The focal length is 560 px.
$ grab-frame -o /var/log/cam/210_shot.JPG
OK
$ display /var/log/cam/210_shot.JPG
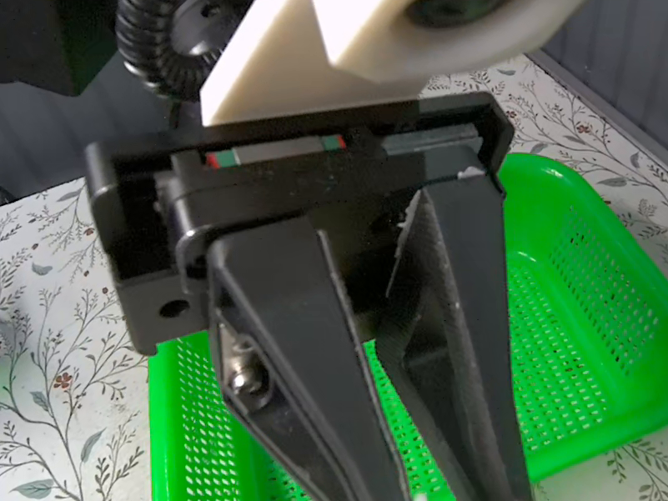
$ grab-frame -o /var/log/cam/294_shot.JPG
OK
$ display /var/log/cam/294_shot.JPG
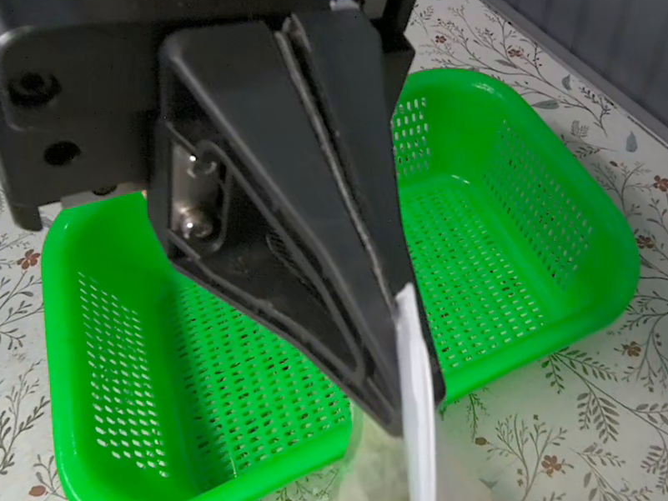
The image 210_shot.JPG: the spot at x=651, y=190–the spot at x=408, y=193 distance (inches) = 21.5
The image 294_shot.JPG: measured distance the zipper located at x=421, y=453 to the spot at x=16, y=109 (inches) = 3.5
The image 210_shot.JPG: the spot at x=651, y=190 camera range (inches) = 22.2
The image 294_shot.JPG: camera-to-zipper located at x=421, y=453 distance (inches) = 3.8
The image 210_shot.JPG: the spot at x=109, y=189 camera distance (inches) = 4.8
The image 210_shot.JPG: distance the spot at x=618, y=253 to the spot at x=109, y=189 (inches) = 15.8
